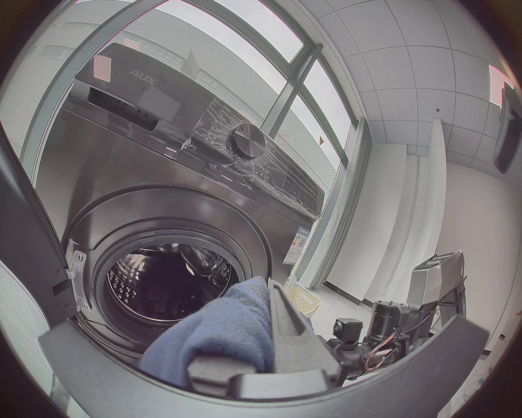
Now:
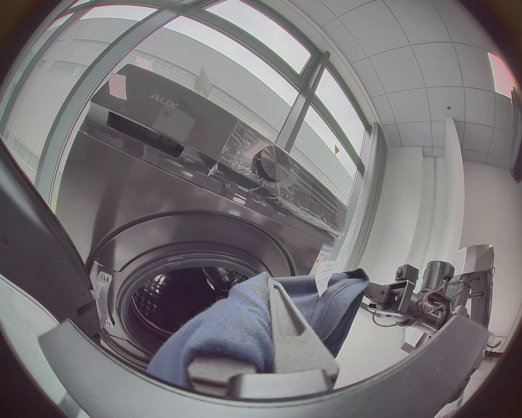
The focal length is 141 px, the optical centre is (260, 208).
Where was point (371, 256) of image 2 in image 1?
[350, 246]
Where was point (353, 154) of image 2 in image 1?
[337, 147]
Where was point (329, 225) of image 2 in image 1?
[305, 208]
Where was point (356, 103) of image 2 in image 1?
[345, 96]
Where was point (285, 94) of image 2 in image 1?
[273, 82]
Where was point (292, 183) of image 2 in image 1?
[267, 162]
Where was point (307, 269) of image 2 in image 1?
[283, 252]
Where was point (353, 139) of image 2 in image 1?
[338, 132]
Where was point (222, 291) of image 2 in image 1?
[202, 276]
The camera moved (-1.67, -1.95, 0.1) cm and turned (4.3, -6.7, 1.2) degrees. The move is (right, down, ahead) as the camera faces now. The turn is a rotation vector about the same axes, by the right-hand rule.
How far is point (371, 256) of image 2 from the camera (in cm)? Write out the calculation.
Match in image 1: (350, 246)
Lens distortion: too large to triangulate
Depth by eye ≈ 179.0 cm
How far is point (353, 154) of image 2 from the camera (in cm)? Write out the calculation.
Match in image 1: (337, 147)
Lens distortion: too large to triangulate
Depth by eye ≈ 169.1 cm
